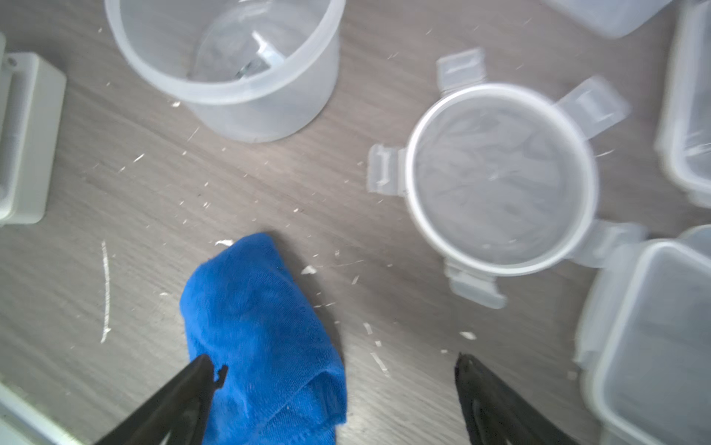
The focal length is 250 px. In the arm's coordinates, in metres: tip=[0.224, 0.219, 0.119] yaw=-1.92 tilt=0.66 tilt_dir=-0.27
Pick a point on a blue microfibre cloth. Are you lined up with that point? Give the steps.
Blue microfibre cloth: pixel (253, 323)
Spot straight below the gripper: (354, 320)
Error right in the image: about -0.064 m
Error up in the image: about 0.003 m
Image right, in the arm's axes = (cos(yaw), sin(yaw)) = (cos(-1.92), sin(-1.92)) = (-0.342, -0.940)
Image up, in the arm's axes = (-sin(yaw), cos(yaw)) = (0.940, -0.342)
Move = error right * image right + error up * image up = -0.064 * (-0.342, -0.940) + 0.003 * (0.940, -0.342) = (0.025, 0.059) m
New position = tip + move = (0.224, 0.219) + (0.025, 0.059) = (0.249, 0.278) m
Length of the move = sqrt(0.025^2 + 0.059^2) = 0.064 m
Lined up (within 0.02 m)? 0.064 >= 0.02, so no
